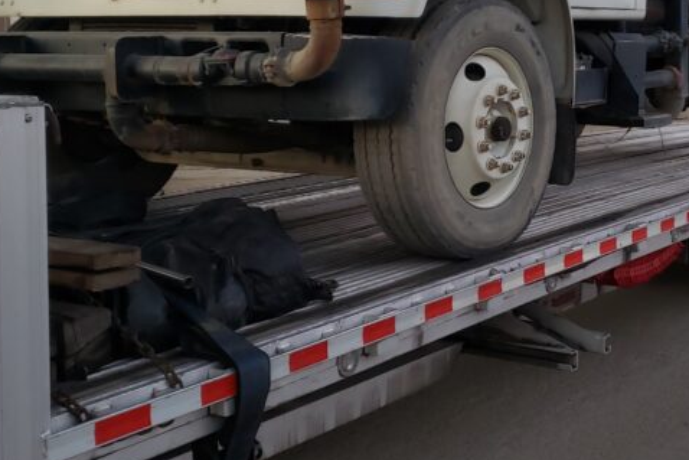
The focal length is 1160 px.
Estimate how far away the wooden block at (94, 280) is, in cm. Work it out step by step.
Edge pixels: (49, 282), (138, 279)
Physical size ≈ 23.5 cm
Size in the image = √((138 - 49)² + (282 - 279)²) = 89 px
Distance from the camera = focal length × physical size / size in the image = 1160 × 23.5 / 89 = 306.3 cm
